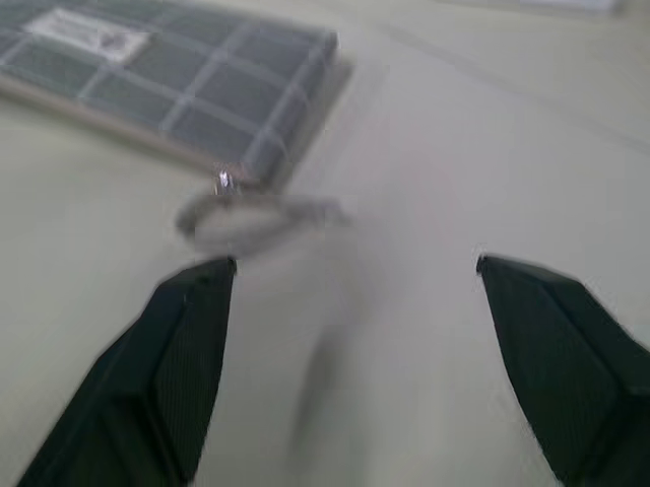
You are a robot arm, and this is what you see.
(1) Checking: how far is pixel [317, 184] from pixel [541, 358] in cm? A rough figure will do. Leave out the unit.
Solution: 13
(2) Checking: how far is pixel [224, 304] from pixel [167, 160] in cm? A rough figure will do. Leave out the unit.
Solution: 12
(3) Checking: how far is pixel [302, 379] from pixel [177, 336] in cm? A rough figure will do. Leave out the unit.
Solution: 8
(4) how much further is pixel [317, 184] than pixel [224, 304] from the cam
(Unit: cm) A rough figure will do. Leave out the unit.
Solution: 10
